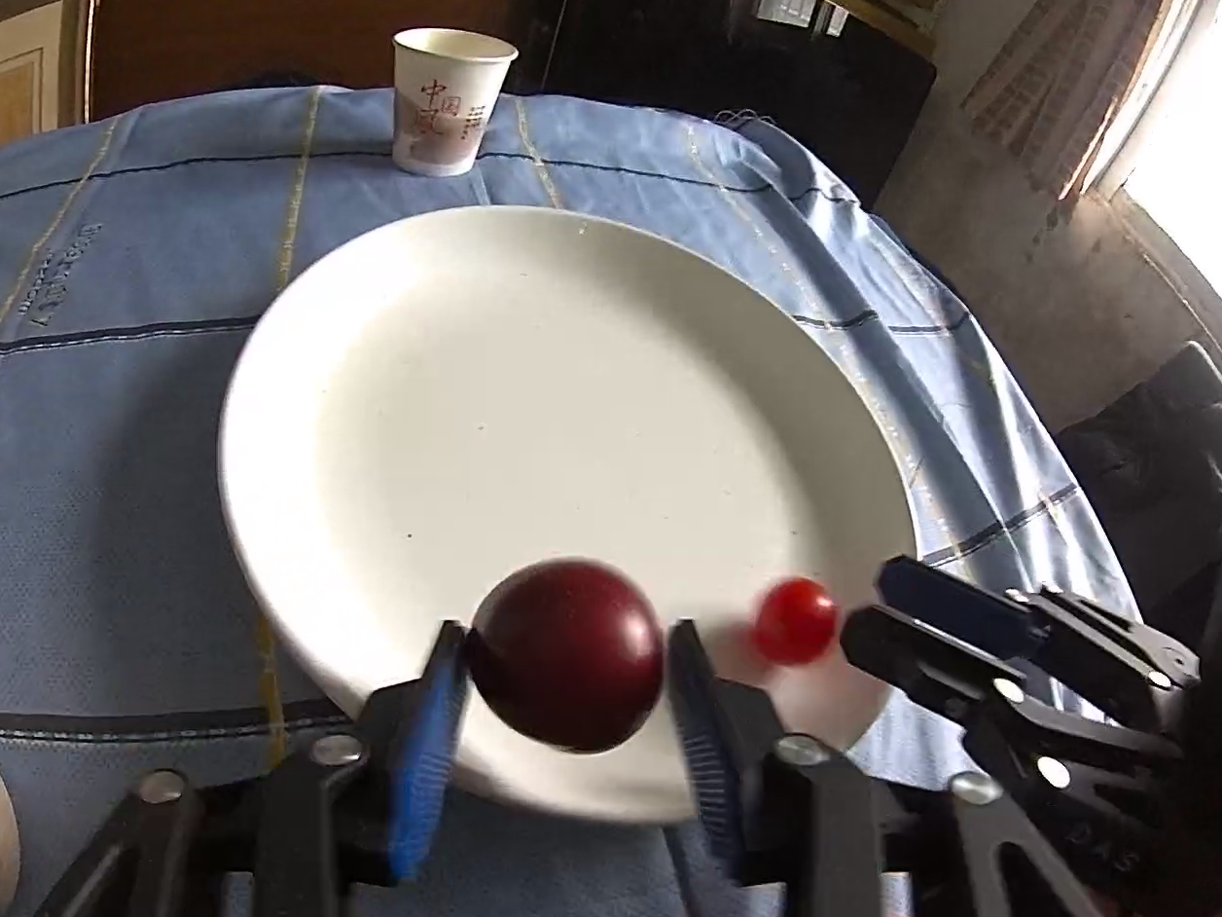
(1) On a mirror-reversed display of this view, which side of the tomato near <793, 620> would the dark red plum near <568, 652> show up on, right or left?
A: left
B: right
Solution: B
(2) If rows were numbered upward starting from the bottom edge, which of the paper cup near <447, 101> or the dark red plum near <568, 652> would be in a lower-numbered row?
A: the dark red plum
B: the paper cup
Solution: A
(3) Would the dark red plum near <568, 652> need a longer hook than the tomato near <793, 620> to pull it in to the camera?
A: no
B: yes
Solution: A
(4) Once the picture is rotated 180 degrees, which would have the larger top-origin y pixel value, the paper cup near <447, 101> or the tomato near <793, 620>?
A: the paper cup
B: the tomato
Solution: A
(5) With two side-by-side cameras at this spot, which would have the bigger pixel offset between views: the tomato near <793, 620> or the paper cup near <447, 101>?
A: the paper cup
B: the tomato
Solution: B
